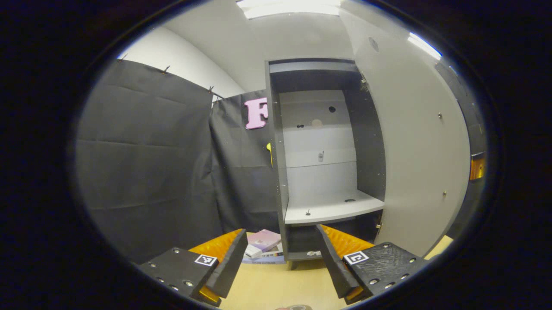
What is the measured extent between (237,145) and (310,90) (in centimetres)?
75.4

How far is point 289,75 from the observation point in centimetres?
46.8

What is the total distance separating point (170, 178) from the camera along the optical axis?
28.93 inches

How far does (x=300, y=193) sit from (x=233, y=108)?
42.12 inches

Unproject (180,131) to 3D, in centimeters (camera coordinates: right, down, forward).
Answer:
(-71.8, -21.5, 85.5)

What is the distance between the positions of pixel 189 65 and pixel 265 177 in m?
1.892

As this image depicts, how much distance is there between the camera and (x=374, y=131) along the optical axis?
41.3 centimetres

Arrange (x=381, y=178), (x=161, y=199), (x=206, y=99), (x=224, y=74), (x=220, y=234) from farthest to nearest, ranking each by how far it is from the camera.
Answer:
(x=224, y=74) > (x=206, y=99) > (x=220, y=234) > (x=161, y=199) > (x=381, y=178)

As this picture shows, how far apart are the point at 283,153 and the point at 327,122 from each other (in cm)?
30.0

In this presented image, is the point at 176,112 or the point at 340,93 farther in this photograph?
the point at 176,112

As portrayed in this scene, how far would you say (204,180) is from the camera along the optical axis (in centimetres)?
99.2

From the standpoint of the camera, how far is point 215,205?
3.303ft

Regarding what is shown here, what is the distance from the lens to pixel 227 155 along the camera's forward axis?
1.093m

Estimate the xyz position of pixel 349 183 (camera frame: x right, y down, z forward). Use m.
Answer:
(0.392, 0.158, 0.639)

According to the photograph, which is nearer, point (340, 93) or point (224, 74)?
point (340, 93)

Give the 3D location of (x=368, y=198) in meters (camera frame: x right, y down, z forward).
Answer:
(0.388, 0.196, 0.455)

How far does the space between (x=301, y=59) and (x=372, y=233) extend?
85.8cm

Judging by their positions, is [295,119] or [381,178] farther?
[295,119]

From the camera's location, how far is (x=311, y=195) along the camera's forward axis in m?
0.667

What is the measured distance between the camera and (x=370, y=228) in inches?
16.16

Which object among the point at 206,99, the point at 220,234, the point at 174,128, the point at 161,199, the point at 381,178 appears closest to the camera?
the point at 381,178

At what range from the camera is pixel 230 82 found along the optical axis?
2.167 metres

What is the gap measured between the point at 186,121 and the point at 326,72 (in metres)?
1.043
